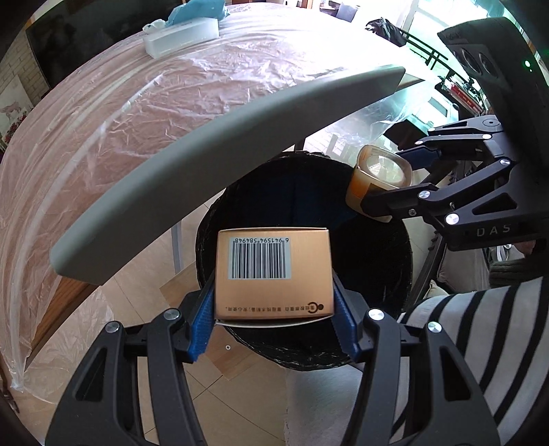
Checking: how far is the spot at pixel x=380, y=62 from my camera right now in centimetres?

about 16.6 cm

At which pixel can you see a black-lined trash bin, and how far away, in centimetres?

x=394, y=270, 21.7 cm

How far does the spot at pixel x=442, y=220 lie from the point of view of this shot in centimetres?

about 8.6 cm

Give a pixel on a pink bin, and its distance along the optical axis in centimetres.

can't see any pink bin

